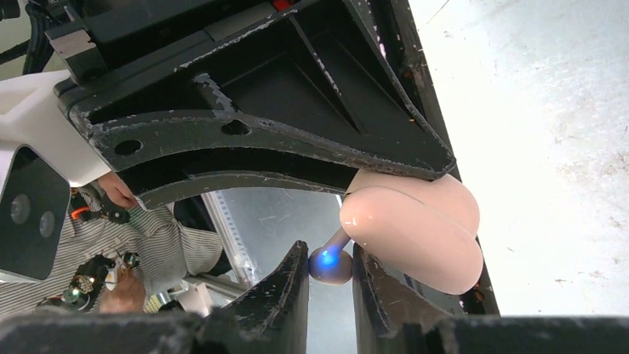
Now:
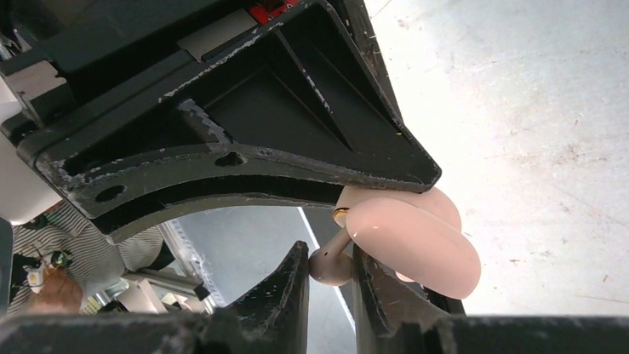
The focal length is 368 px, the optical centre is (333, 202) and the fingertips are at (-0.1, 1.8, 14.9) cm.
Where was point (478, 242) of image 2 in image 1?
[519, 258]
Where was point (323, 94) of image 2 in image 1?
[332, 76]
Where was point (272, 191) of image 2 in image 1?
[287, 171]
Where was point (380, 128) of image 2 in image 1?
[392, 114]
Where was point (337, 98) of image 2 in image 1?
[352, 85]
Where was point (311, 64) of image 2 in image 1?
[333, 54]
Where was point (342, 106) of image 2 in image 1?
[356, 92]
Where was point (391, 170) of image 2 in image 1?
[398, 154]
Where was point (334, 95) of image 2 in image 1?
[349, 82]
